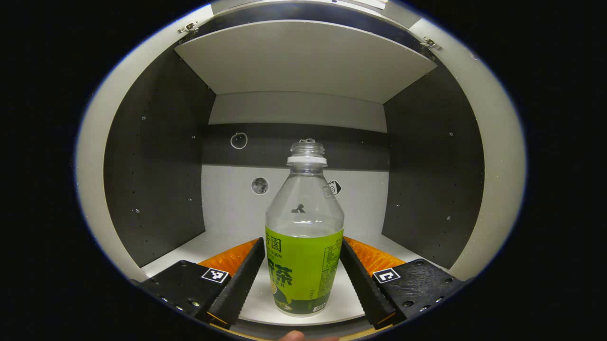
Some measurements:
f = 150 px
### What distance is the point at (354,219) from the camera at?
34.1 centimeters.

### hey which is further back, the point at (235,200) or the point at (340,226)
The point at (235,200).

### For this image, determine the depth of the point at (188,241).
22.6 centimeters.

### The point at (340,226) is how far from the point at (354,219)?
28.0 centimeters.

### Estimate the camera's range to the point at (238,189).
31.4 centimeters.

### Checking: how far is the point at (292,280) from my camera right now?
8.2 centimeters.

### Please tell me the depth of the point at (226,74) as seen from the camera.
23.6 centimeters.

